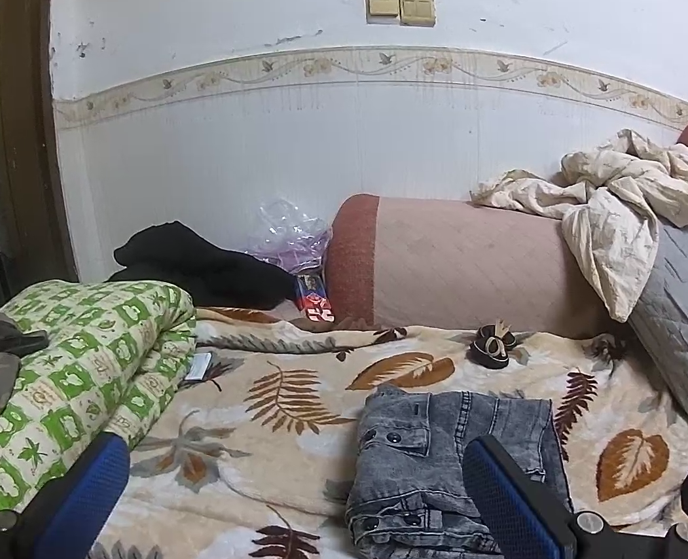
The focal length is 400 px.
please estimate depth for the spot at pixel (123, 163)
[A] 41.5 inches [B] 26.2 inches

A

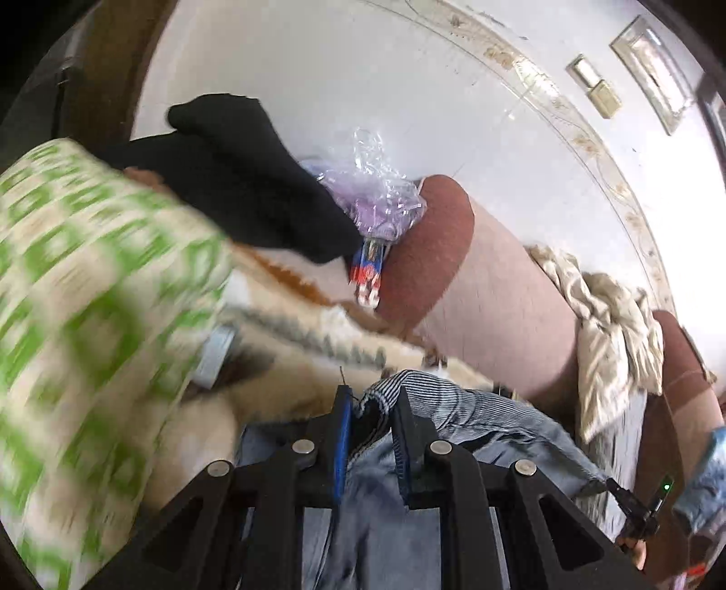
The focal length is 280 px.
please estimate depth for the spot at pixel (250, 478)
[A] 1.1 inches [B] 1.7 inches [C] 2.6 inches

C

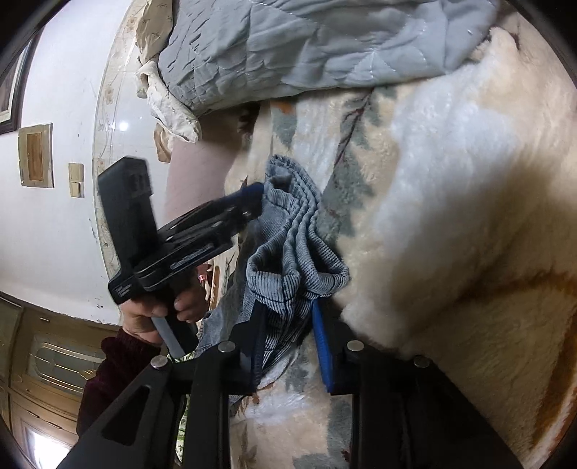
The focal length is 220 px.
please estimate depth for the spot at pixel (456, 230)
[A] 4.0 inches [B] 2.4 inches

B

